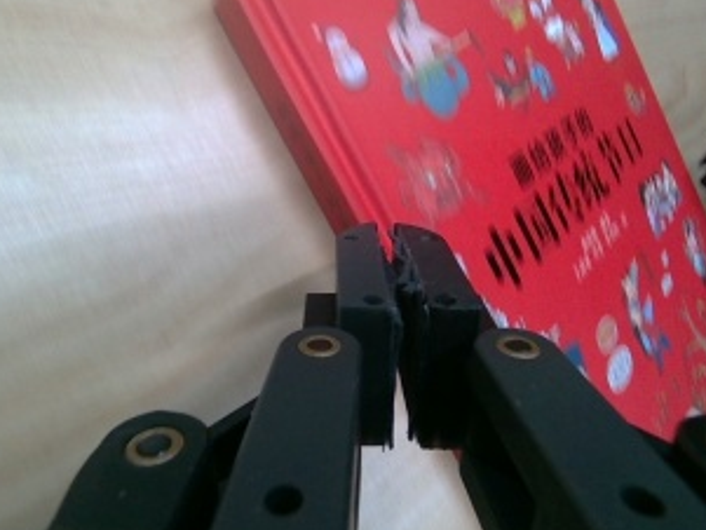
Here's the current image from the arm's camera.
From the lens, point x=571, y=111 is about 0.178 m away.
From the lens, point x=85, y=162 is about 0.096 m away.
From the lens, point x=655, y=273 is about 0.192 m away.
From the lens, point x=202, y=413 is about 0.101 m away.
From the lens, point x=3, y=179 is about 0.088 m away.
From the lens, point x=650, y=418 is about 0.174 m away.
